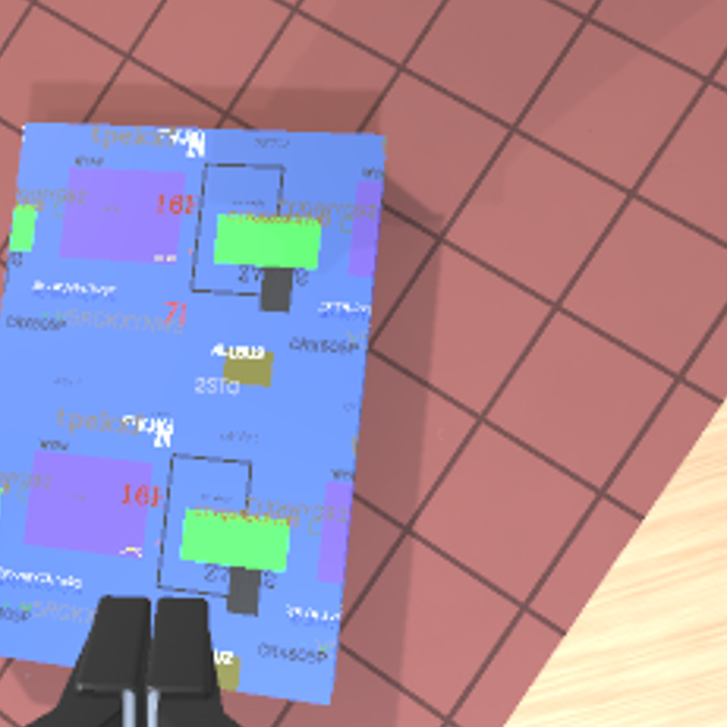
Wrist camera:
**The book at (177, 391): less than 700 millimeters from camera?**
yes

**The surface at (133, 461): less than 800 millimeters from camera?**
yes

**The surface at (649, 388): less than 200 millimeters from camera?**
no

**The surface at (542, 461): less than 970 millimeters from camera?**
yes

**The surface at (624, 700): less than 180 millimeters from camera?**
no

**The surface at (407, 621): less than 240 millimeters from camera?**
no

